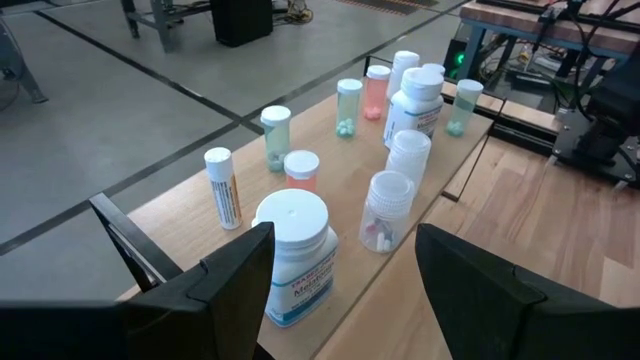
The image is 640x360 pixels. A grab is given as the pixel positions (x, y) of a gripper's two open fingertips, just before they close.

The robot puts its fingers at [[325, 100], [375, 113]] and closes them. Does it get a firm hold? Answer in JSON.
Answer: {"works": true}

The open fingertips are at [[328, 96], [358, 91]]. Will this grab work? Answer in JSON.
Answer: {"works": false, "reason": "misses"}

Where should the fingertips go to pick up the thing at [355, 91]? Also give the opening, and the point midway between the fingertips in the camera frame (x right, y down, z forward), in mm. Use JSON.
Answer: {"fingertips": [[333, 112], [364, 107]], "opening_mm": 38, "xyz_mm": [30, -81, 363]}

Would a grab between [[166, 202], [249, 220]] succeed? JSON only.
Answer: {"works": false, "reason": "misses"}

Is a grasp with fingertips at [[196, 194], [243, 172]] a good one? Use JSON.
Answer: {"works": true}

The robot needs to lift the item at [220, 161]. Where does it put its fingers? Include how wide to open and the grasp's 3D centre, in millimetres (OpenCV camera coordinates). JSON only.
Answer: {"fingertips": [[196, 192], [251, 181]], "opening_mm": 41, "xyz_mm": [-75, 3, 248]}

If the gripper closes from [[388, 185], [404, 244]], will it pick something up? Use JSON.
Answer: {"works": true}

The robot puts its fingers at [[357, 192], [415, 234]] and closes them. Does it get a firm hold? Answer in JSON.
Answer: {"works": true}

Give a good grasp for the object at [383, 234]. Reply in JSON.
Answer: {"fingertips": [[351, 203], [422, 222]]}

